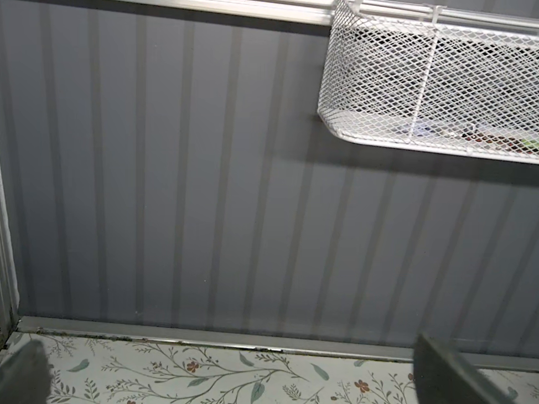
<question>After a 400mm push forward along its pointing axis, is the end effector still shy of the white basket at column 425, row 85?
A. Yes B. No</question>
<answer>B</answer>
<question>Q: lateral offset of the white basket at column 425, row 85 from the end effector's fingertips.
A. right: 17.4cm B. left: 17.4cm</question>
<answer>A</answer>
